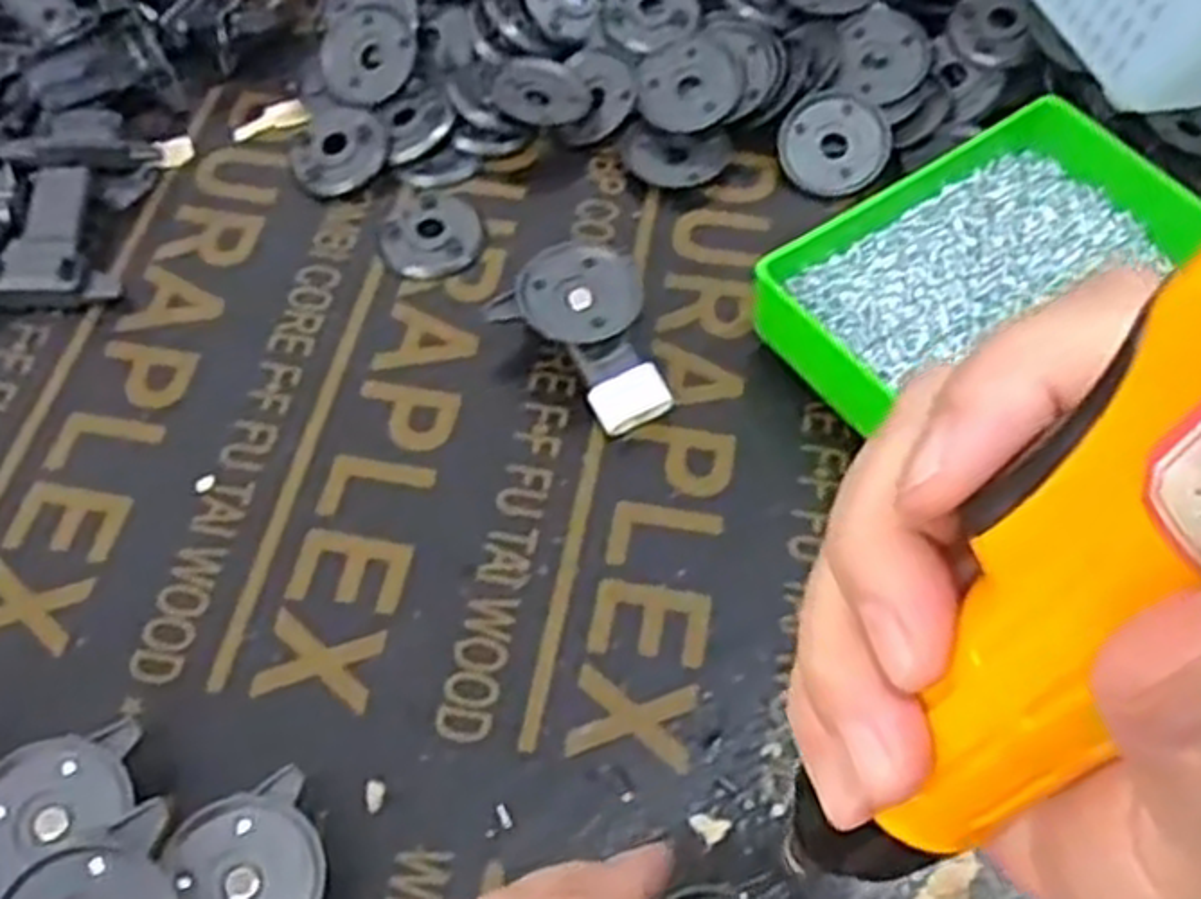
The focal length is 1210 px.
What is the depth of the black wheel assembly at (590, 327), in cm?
43.0
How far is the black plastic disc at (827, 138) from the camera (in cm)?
48.9
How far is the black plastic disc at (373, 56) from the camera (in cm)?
51.3
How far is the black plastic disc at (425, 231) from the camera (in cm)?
47.7
